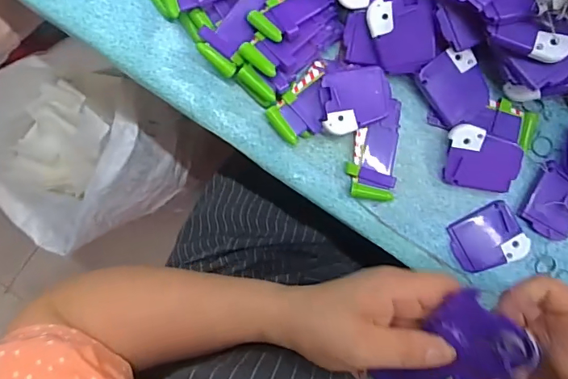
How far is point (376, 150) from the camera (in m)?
0.40
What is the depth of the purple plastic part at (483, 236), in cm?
39.8
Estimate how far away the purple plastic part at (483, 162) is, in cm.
39.3
